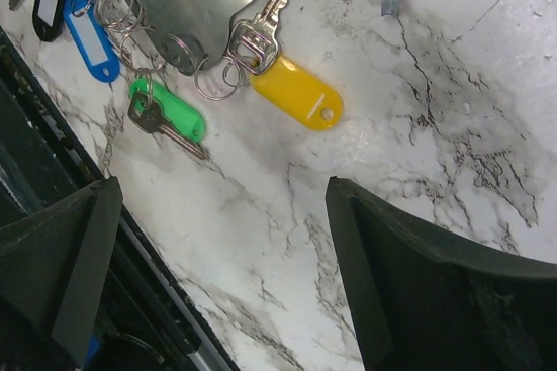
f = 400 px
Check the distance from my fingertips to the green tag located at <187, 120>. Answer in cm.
7.7
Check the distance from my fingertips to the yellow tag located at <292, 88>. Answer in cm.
6.5
